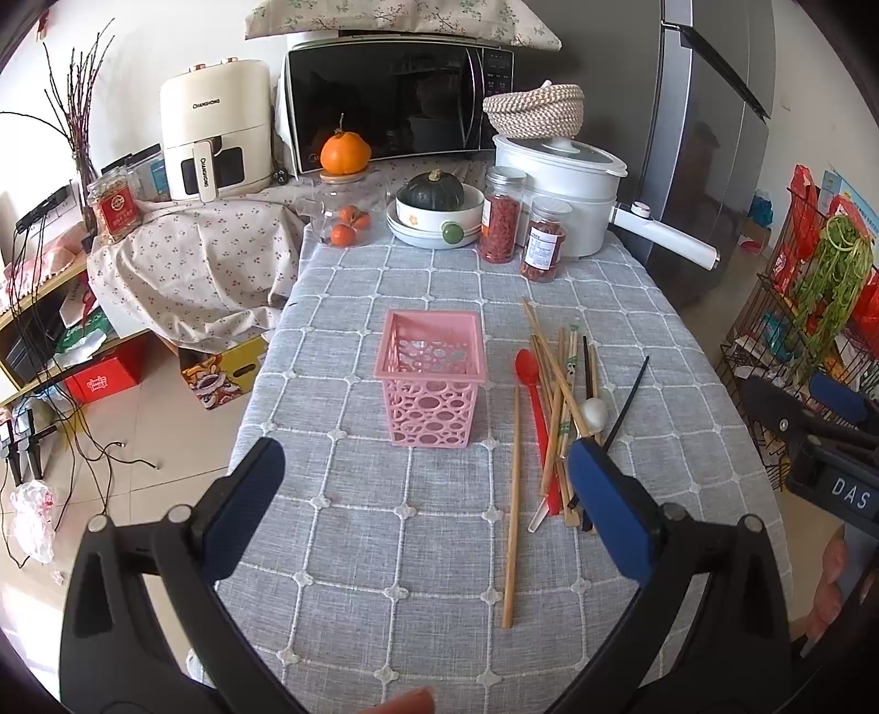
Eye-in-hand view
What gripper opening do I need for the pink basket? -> 7.5 centimetres
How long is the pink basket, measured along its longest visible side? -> 11.8 centimetres
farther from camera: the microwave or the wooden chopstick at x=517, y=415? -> the microwave
